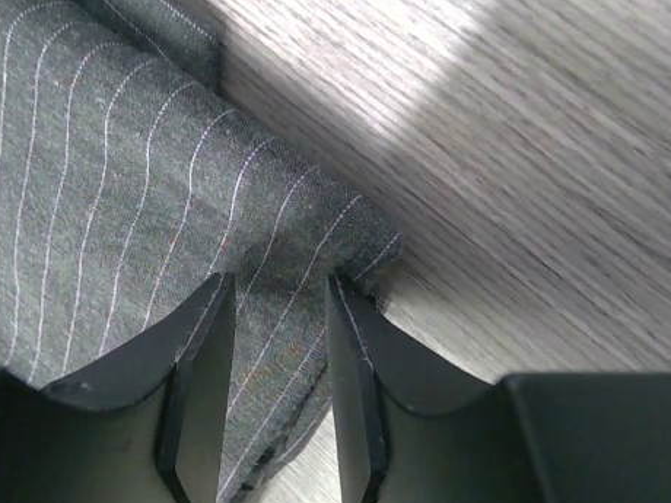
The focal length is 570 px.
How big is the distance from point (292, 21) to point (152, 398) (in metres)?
0.10

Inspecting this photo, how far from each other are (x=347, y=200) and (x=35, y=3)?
0.318 feet

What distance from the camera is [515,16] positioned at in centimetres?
10.6

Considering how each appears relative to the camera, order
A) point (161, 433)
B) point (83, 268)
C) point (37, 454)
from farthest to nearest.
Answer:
point (83, 268) > point (161, 433) > point (37, 454)

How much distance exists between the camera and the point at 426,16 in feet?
0.37

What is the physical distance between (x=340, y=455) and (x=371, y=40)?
0.09 meters

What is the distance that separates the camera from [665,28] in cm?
9.5

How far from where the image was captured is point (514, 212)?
0.402ft

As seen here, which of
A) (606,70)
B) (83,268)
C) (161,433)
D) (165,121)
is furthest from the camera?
(83,268)

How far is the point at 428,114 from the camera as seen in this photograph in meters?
0.12

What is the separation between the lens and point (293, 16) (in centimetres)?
12.9

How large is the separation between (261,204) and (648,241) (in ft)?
0.26

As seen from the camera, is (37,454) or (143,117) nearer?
(37,454)

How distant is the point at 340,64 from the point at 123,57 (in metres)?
0.05

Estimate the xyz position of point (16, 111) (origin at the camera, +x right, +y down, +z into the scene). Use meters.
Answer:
(-0.087, -0.038, 0.148)

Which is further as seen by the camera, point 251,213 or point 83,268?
point 83,268

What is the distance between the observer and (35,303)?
0.18 meters

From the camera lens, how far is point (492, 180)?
122 mm

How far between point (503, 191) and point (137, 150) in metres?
0.09

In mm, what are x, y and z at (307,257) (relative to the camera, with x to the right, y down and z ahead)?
(-7, 1, 133)

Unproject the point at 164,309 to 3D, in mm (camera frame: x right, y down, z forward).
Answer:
(-47, 16, 156)

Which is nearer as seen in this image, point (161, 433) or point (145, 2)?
point (161, 433)

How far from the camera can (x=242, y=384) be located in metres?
0.15
